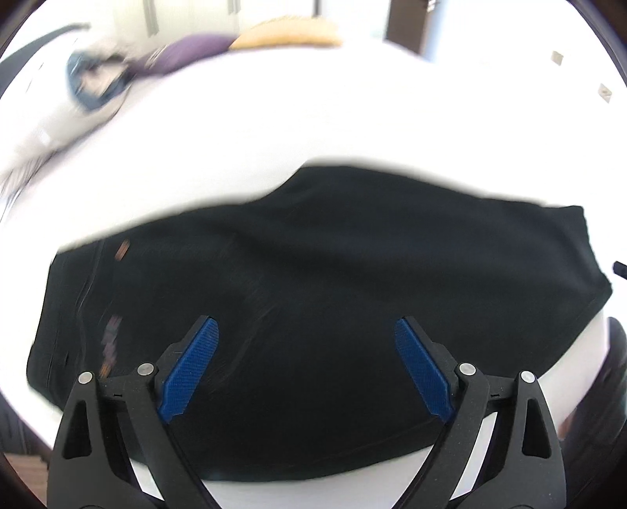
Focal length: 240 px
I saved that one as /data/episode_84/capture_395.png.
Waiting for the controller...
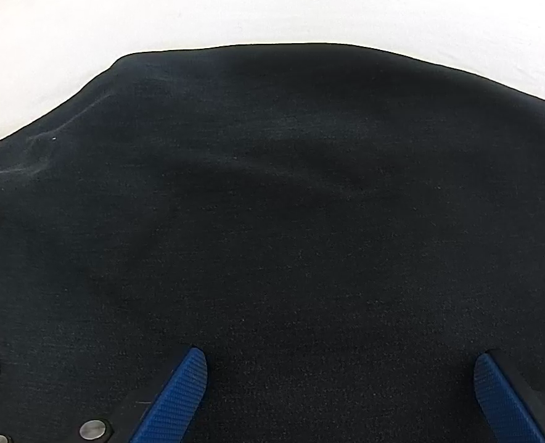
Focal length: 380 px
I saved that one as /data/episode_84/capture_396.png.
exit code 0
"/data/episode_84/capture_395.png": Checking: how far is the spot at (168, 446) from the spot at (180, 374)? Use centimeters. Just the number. 3.9
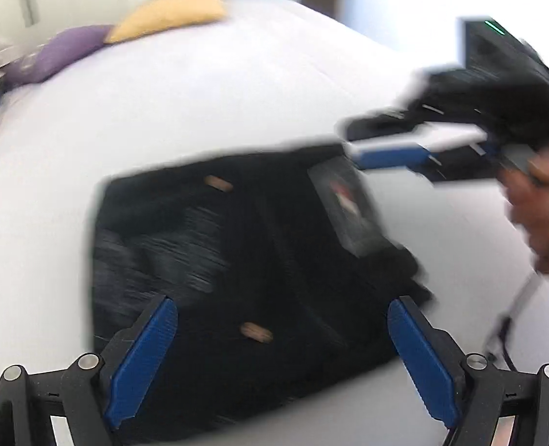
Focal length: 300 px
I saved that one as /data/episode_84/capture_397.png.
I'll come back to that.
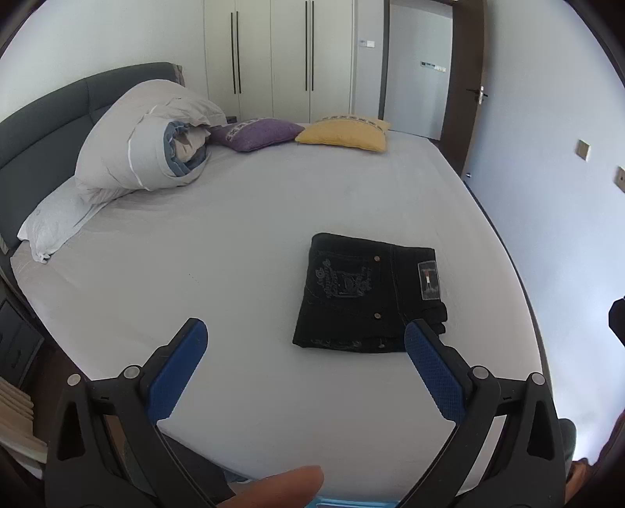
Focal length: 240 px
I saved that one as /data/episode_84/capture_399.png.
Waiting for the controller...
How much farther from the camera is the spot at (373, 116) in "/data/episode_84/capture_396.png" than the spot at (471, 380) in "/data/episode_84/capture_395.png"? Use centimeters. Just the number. 9.9
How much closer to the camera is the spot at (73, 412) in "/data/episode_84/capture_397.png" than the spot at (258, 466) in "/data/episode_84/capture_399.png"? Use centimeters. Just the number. 21.5
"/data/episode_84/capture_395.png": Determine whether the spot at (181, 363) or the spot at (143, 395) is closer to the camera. spot at (143, 395)
